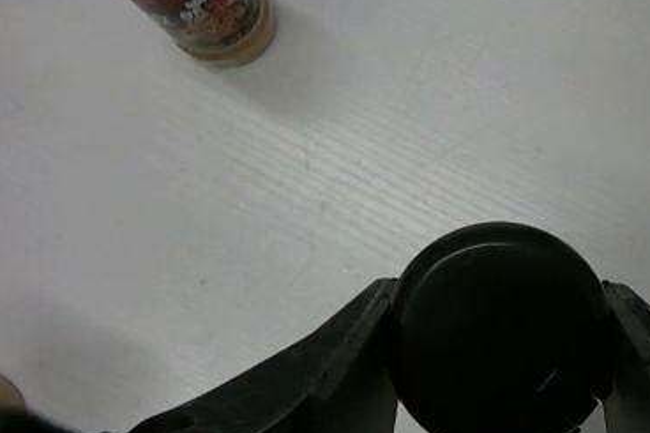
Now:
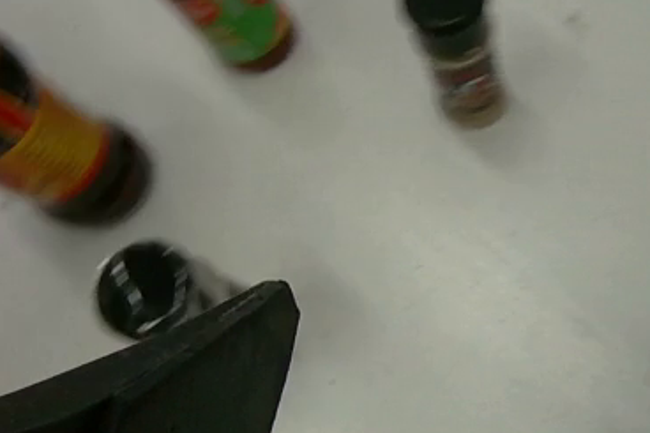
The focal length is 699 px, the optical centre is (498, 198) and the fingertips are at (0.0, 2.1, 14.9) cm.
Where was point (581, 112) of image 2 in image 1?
[384, 10]
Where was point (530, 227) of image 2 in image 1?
[347, 187]
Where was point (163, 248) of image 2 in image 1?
out of view
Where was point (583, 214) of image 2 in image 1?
[416, 154]
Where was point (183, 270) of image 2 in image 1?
out of view
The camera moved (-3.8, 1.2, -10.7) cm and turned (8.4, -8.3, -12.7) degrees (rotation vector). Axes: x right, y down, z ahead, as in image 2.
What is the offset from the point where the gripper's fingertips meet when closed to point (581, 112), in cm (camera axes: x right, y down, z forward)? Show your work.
Match in image 1: (384, 10)
Lens distortion: small
Without the rotation = (384, 10) rotated by (-8.4, 8.3, 12.7) degrees = (519, 108)
Shift in x = 519 - 581 = -62 px
Pixels from centre = 519 - 498 = 21 px
Depth = (focal length * move right - pixels from centre * move ahead) / shift = (699 * (-3.8) - 21 * (-10.7)) / (-62) = (-2656.2 - (-224.7)) / (-62) = -2431.5 / (-62) = 39.2 cm
Right of the camera = (x - centre x) * depth / focal length = (581 - 498) * 39.2 / 699 = 4.7 cm
Down from the camera = (y - centre y) * depth / focal length = (112 - 198) * 39.2 / 699 = -4.8 cm
Offset = (right, down, depth) - fingertips = (4.7, -4.8, 39.2) - (0.0, 2.1, 14.9) = (4.7, -6.9, 24.3) cm
Between the fingers? no
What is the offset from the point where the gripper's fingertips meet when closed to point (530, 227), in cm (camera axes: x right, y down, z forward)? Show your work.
Match in image 1: (347, 187)
Lens distortion: small
Without the rotation = (347, 187) rotated by (-8.4, 8.3, 12.7) degrees = (444, 267)
Shift in x = 444 - 530 = -86 px
Pixels from centre = 444 - 498 = -54 px
Depth = (focal length * move right - pixels from centre * move ahead) / shift = (699 * (-3.8) - (-54) * (-10.7)) / (-86) = (-2656.2 - 577.8) / (-86) = -3234 / (-86) = 37.6 cm
Right of the camera = (x - centre x) * depth / focal length = (530 - 498) * 37.6 / 699 = 1.7 cm
Down from the camera = (y - centre y) * depth / focal length = (227 - 198) * 37.6 / 699 = 1.6 cm
Offset = (right, down, depth) - fingertips = (1.7, 1.6, 37.6) - (0.0, 2.1, 14.9) = (1.7, -0.5, 22.7) cm
Between the fingers? no
